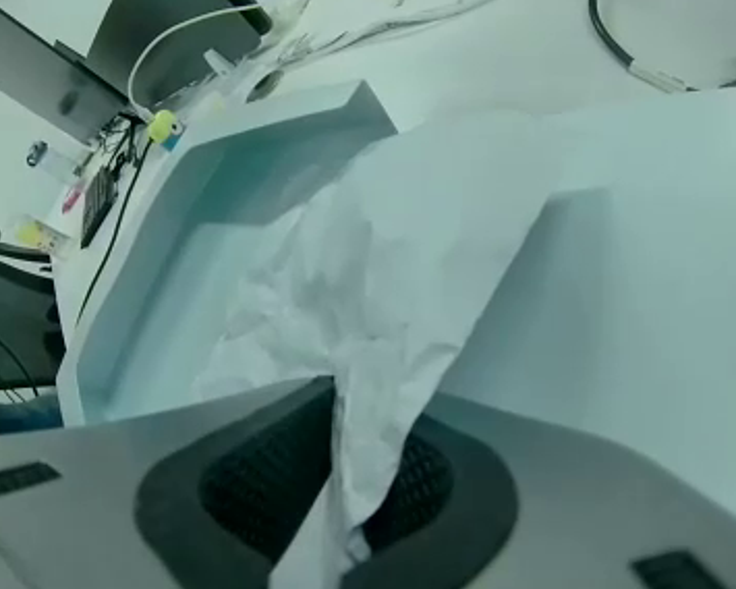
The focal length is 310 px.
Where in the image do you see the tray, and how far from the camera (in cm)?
(173, 307), 26.1 cm

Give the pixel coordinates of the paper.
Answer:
(382, 243)

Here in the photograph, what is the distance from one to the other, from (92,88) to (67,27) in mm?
2698

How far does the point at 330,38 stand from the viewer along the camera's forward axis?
274mm

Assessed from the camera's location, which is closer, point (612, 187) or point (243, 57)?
point (612, 187)

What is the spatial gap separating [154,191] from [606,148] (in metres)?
0.336

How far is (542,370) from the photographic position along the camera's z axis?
0.427 ft

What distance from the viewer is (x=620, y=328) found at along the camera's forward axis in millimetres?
117

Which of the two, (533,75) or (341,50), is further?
(341,50)

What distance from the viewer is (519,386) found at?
0.133m

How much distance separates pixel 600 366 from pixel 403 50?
27.7cm

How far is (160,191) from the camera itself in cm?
23.2

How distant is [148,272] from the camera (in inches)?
10.25

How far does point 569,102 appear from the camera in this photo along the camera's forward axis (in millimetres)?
145

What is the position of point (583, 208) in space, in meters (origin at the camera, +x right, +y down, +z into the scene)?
(0.103, -0.036, 0.131)

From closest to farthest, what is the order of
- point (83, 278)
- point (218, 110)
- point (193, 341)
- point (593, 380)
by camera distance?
point (593, 380)
point (193, 341)
point (218, 110)
point (83, 278)

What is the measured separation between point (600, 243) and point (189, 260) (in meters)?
0.311

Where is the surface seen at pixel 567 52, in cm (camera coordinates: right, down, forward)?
(13.8, -14.9, 15.0)

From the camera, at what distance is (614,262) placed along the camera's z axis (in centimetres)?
12.1
